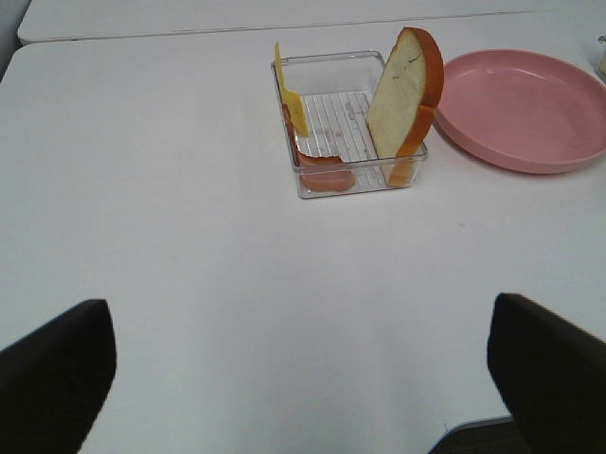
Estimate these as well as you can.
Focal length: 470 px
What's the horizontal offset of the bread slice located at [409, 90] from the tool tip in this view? Right: 0.107m.
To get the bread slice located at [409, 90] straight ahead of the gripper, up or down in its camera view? Up.
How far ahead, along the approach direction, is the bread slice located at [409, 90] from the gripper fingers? 0.347m.
